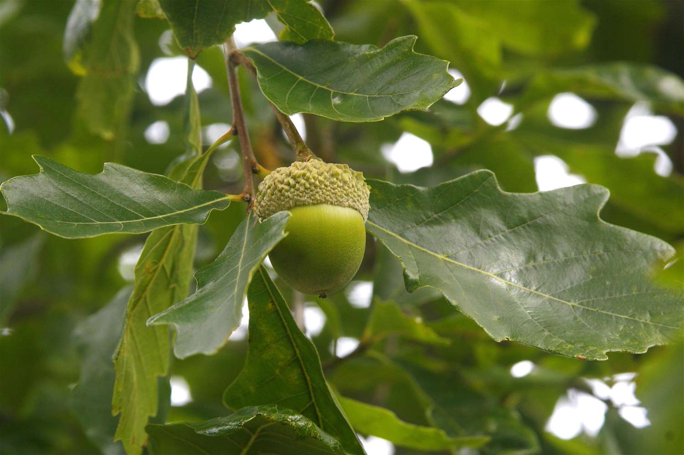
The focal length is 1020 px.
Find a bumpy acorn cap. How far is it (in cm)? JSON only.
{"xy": [312, 188], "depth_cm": 20.7}
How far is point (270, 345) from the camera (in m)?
0.228
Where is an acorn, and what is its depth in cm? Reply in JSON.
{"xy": [317, 224], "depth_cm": 20.4}
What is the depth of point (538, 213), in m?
0.231
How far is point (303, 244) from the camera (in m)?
0.202
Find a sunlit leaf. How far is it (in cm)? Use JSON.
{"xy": [349, 77], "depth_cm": 21.7}
